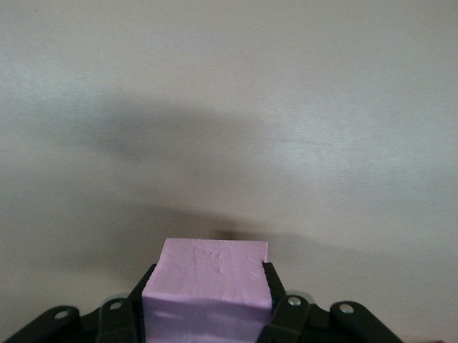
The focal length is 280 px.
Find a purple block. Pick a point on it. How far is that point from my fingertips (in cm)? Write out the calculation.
Where the fingertips would meet: pixel (212, 273), depth ≈ 16.4 cm
Purple block: pixel (205, 294), depth ≈ 11.9 cm
Ahead = object depth - fingertip depth = 11.9 - 16.4 = -4.5 cm
Right of the fingertips ≈ 0.0 cm
Down from the fingertips ≈ -0.7 cm
Straight-line distance = sqrt(ahead^2 + right^2 + down^2) = sqrt((-4.5)^2 + 0.0^2 + (-0.7)^2) = 4.6 cm
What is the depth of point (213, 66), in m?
0.20
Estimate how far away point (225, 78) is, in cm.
19.7
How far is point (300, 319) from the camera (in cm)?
10.1
